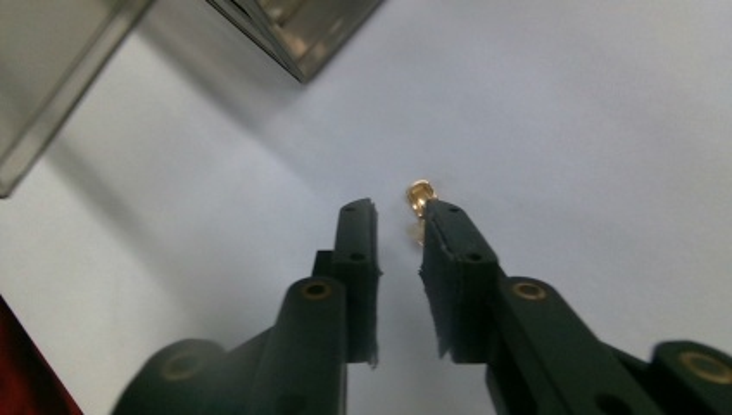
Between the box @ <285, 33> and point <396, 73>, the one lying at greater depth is point <396, 73>.
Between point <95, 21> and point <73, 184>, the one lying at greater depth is point <73, 184>.
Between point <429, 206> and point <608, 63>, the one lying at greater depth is point <608, 63>.
